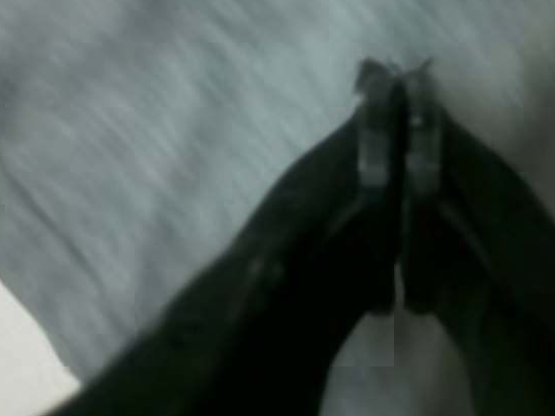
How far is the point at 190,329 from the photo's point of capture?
0.068 metres

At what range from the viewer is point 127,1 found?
17.9 cm

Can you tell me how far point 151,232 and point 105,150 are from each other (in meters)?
0.029

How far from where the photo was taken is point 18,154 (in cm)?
19.5

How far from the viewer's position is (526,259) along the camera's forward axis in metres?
0.065

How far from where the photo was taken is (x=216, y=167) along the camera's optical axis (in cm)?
17.7

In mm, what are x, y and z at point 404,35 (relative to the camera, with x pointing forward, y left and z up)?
(154, -37, 50)

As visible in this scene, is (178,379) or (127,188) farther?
(127,188)

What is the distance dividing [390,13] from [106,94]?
0.091m

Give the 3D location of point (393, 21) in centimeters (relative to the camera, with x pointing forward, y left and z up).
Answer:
(15.5, -3.4, 5.5)

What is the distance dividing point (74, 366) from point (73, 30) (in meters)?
0.105

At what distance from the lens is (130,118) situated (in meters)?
0.183

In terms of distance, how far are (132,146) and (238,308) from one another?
0.126 meters

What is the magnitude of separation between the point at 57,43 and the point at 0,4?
0.023 m

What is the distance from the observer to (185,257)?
0.183 meters

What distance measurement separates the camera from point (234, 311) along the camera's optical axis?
6.9 cm

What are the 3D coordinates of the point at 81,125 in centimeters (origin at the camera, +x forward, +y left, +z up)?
(18.8, 5.9, 2.7)

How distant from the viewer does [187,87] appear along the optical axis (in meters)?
0.177

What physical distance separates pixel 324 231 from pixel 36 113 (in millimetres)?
142
